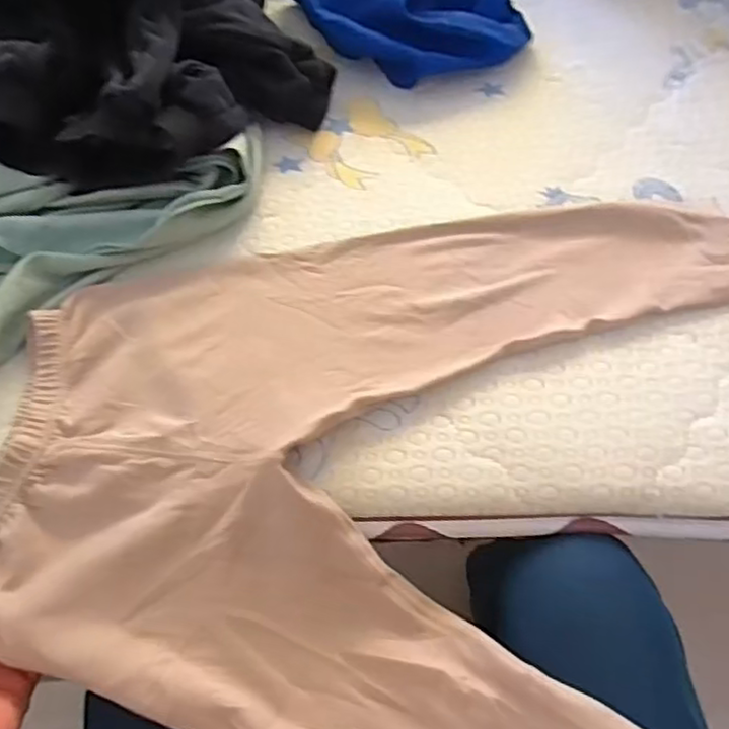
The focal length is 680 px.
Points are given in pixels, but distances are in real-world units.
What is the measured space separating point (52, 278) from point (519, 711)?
44.7 cm

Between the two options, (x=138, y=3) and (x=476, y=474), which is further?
(x=138, y=3)

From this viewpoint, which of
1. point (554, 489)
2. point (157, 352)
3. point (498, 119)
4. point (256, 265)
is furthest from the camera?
point (498, 119)

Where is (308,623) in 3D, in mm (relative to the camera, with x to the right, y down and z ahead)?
(-36, 168, 434)

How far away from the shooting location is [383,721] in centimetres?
41.7

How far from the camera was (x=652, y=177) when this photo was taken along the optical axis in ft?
1.953

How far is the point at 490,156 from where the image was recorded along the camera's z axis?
61.4cm

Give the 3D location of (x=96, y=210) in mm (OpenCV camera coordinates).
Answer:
(-230, -132, 574)

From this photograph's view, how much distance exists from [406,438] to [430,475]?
0.031 m

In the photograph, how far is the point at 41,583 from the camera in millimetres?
413

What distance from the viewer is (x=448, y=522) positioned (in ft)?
1.479

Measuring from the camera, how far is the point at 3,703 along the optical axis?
38.8 cm

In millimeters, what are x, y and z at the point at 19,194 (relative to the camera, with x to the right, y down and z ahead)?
(-285, -141, 547)

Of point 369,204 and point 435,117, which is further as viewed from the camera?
point 435,117

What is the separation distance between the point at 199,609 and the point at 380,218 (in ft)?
1.122

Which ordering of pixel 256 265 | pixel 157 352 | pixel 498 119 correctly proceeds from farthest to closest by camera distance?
pixel 498 119 → pixel 256 265 → pixel 157 352

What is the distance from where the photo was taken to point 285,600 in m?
0.433

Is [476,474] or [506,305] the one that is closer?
[476,474]

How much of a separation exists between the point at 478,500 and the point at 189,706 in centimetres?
22.0

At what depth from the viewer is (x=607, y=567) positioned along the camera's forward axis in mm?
447

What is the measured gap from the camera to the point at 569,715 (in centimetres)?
38.0

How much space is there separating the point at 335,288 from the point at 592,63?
1.213ft

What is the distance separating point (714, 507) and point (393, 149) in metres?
0.388
